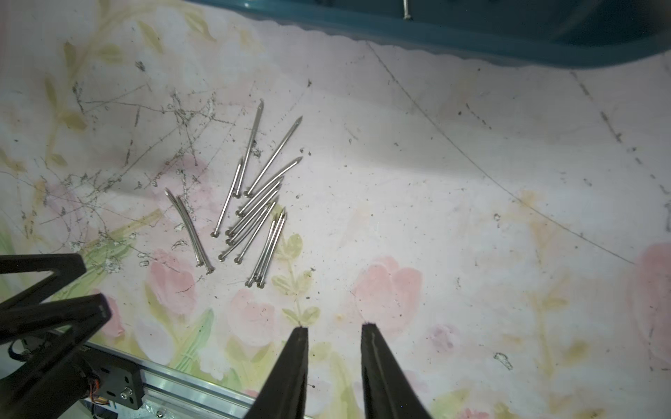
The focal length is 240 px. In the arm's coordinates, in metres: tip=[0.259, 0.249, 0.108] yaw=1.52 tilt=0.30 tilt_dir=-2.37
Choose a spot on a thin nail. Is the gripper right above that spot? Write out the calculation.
Thin nail: at (215, 233)
Where the gripper would land: (361, 240)
Offset right in the picture ≈ -0.133 m
Offset up in the picture ≈ -0.006 m (measured parallel to the ground, though from here the point appears above the landing spot)
Picture right, in the arm's axes = (cos(yaw), sin(yaw)) = (cos(1.52), sin(1.52)) = (0.051, 0.999)
Picture up, in the arm's axes = (-sin(yaw), cos(yaw)) = (-0.999, 0.051)
Move = offset right × picture right + offset up × picture up = -0.133 × (0.051, 0.999) + (-0.006) × (-0.999, 0.051) = (-0.001, -0.133) m
Goal = tip + move = (0.259, 0.249) + (-0.001, -0.133) = (0.258, 0.116) m
Length of the move = √((-0.001)² + (-0.133)²) = 0.133 m
Lined up (within 0.02 m)? 0.133 ≥ 0.02, so no
